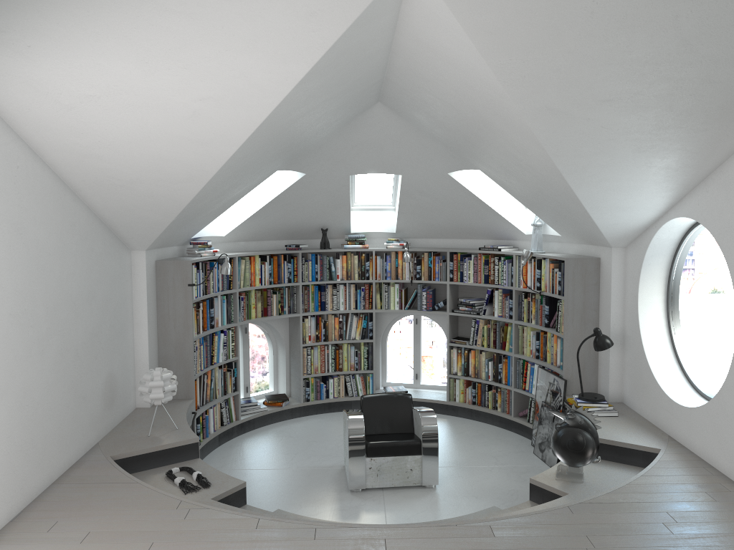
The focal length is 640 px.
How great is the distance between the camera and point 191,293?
6.15m

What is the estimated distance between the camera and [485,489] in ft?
18.9

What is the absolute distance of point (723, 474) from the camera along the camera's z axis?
4.38 m

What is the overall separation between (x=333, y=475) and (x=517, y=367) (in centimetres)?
245

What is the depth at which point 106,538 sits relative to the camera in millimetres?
3566

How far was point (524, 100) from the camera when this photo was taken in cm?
362

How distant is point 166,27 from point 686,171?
356 centimetres

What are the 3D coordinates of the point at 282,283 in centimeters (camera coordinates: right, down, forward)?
(-102, 33, 763)

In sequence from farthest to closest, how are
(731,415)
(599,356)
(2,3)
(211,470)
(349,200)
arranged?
1. (349,200)
2. (599,356)
3. (211,470)
4. (731,415)
5. (2,3)

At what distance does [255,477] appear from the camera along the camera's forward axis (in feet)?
19.8

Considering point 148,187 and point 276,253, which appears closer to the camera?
point 148,187

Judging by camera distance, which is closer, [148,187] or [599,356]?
[148,187]

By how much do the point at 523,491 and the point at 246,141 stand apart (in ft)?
12.9

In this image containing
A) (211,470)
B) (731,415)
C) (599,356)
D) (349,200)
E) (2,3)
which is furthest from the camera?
(349,200)

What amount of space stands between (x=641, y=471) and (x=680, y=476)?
24cm

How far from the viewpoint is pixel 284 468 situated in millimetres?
6239

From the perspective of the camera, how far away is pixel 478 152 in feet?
18.0

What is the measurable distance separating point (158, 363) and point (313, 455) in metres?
1.83

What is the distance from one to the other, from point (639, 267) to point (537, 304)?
1.42 metres

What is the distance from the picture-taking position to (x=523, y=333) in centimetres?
713

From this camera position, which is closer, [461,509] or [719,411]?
[719,411]

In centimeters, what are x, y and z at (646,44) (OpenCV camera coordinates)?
(139, -105, 316)

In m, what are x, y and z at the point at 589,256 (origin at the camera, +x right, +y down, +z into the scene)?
(2.26, 0.00, 6.46)
